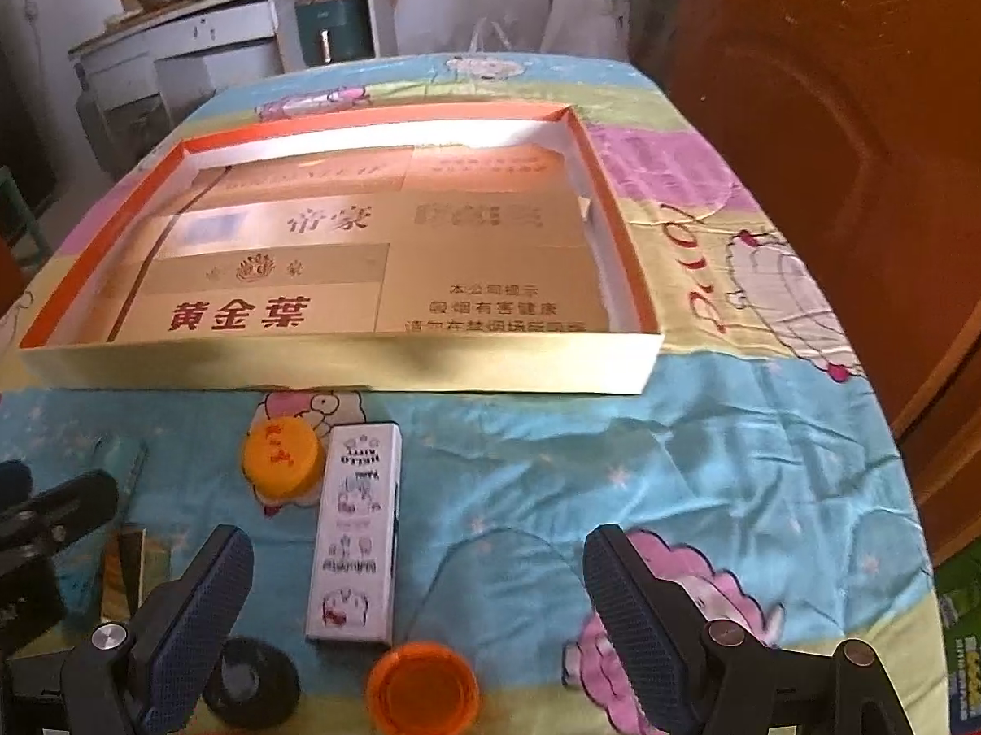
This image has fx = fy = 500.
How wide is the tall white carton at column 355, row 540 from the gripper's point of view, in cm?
2.6 cm

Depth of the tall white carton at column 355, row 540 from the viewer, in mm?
151 mm

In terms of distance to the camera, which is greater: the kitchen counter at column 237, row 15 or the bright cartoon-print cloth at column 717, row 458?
the kitchen counter

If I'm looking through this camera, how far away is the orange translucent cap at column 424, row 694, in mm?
123 mm

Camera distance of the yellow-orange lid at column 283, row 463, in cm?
17.1 cm

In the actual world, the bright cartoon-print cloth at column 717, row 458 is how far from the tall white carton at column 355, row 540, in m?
0.133 m

